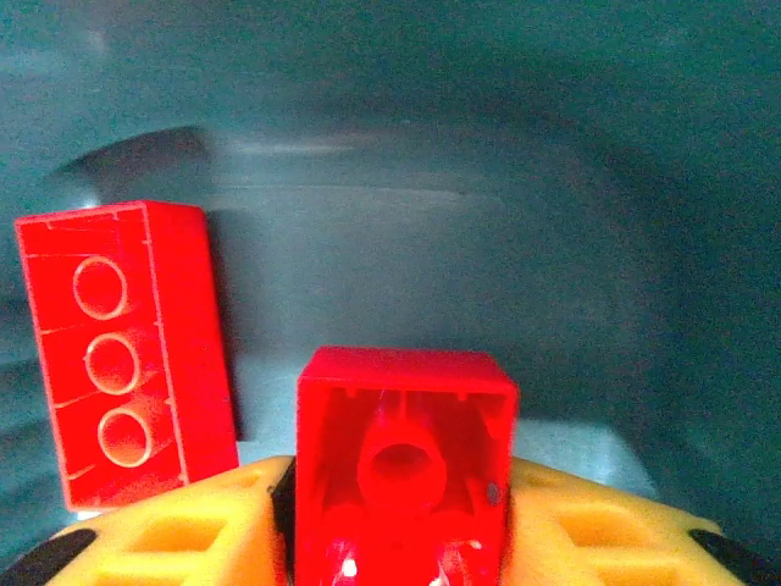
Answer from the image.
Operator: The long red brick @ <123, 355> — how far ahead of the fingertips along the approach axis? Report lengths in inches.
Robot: 0.8 inches.
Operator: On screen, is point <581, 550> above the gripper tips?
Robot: No.
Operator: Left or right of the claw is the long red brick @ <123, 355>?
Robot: Left.
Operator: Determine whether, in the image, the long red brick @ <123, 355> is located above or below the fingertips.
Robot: Above.
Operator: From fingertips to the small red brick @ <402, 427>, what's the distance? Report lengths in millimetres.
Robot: 21 millimetres.
